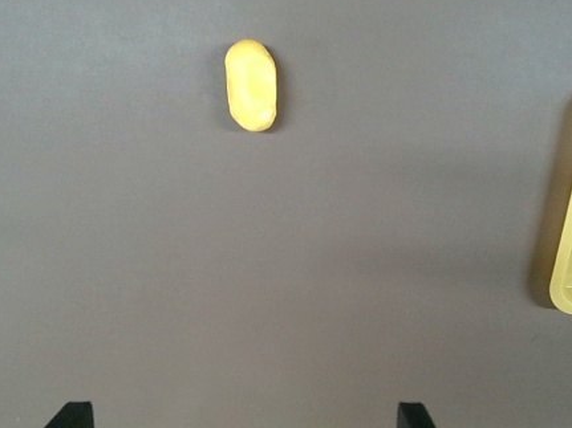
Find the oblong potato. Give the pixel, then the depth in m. (251, 85), 0.53 metres
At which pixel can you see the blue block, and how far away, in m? Not visible.
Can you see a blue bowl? No.
